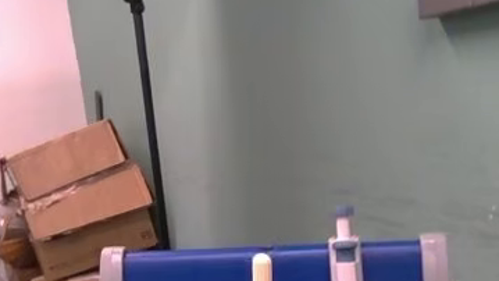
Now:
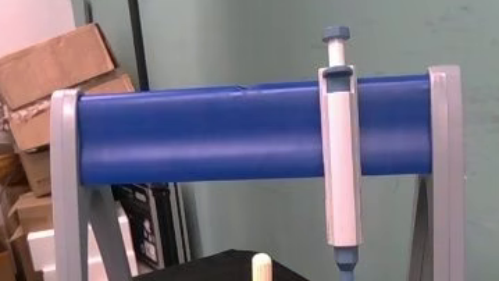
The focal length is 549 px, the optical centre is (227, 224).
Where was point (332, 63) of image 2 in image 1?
[340, 236]
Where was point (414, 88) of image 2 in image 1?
[408, 252]
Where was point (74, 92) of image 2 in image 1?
[121, 251]
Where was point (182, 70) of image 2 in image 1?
[190, 164]
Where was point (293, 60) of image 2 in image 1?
[296, 166]
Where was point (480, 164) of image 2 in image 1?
[470, 274]
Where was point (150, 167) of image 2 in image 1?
out of view
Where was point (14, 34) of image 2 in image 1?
[27, 122]
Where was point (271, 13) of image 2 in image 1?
[274, 123]
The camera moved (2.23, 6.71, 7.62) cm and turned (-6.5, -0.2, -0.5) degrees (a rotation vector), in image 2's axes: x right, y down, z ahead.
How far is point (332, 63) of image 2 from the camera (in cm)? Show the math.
In image 1: (340, 236)
Lens distortion: small
Corrected for the turn = (340, 236) rotated by (6.5, 0.2, 0.5) degrees = (343, 175)
Parallax in y = 175 - 63 = 112 px
Pixels from centre = 175 - 224 = -49 px
Depth = (focal length × move down - pixels from centre × move ahead) / parallax = (549 × 6.71 - (-49) × 7.62) / 112 = (3683.79 - (-373.38)) / 112 = 4057.17 / 112 = 36.2 cm
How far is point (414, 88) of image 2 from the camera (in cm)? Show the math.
In image 1: (408, 252)
Lens distortion: small
Corrected for the turn = (408, 252) rotated by (6.5, 0.2, 0.5) degrees = (410, 191)
Parallax in y = 191 - 88 = 103 px
Pixels from centre = 191 - 224 = -33 px
Depth = (focal length × move down - pixels from centre × move ahead) / parallax = (549 × 6.71 - (-33) × 7.62) / 103 = (3683.79 - (-251.46)) / 103 = 3935.25 / 103 = 38.2 cm
